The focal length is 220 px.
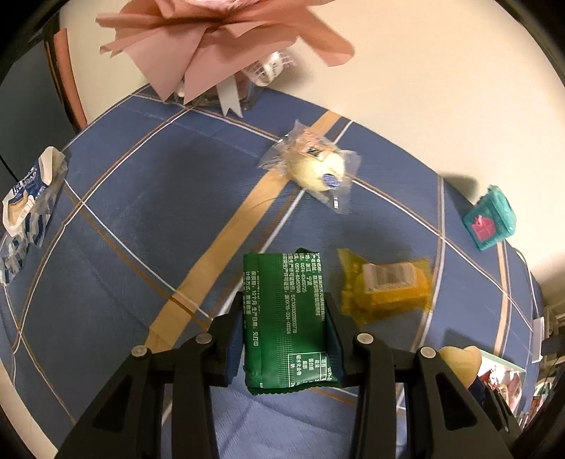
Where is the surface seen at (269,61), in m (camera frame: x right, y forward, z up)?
(-0.014, 0.183, 0.205)

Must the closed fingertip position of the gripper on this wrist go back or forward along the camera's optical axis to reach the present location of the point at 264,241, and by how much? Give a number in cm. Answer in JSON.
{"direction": "forward", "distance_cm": 7.5}

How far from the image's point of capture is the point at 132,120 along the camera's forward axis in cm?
26.6

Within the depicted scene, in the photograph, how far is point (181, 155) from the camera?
0.786 feet

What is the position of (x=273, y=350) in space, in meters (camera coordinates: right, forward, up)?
(-0.004, 0.092, -0.050)

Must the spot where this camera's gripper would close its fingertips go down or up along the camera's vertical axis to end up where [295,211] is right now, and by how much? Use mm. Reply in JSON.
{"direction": "up", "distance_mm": 67}

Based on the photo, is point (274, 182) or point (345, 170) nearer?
point (345, 170)

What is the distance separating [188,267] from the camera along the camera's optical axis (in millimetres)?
183

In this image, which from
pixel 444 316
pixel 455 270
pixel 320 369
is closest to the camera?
pixel 320 369

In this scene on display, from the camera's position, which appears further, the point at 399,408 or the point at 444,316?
the point at 444,316

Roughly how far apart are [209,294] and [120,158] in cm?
23.8

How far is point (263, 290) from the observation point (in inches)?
4.04

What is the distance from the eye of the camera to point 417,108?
255 millimetres

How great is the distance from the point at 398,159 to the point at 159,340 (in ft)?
1.319

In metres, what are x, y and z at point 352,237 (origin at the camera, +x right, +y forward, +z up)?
(0.075, 0.222, 0.005)

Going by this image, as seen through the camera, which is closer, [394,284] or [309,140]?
[394,284]

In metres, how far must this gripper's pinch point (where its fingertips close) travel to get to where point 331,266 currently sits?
0.090

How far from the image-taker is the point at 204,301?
173 millimetres

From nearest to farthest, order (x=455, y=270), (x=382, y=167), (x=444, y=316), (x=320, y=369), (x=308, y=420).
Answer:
(x=320, y=369) < (x=308, y=420) < (x=444, y=316) < (x=455, y=270) < (x=382, y=167)

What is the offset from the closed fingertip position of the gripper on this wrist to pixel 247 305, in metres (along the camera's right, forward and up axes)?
(-0.016, -0.031, 0.005)

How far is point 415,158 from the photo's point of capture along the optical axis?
32.3 cm

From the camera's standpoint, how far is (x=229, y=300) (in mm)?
178

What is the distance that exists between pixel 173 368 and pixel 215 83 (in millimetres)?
237

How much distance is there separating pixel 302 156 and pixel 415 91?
24.9 centimetres

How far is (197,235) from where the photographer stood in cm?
19.8

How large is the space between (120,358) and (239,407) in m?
0.115

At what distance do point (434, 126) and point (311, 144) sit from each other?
0.825ft
